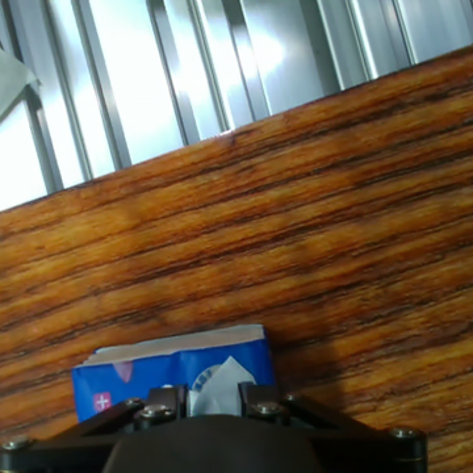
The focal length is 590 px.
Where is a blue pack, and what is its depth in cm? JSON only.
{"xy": [179, 360], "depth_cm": 27.4}
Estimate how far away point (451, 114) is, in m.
0.309
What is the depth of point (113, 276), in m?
0.322
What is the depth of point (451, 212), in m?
0.308
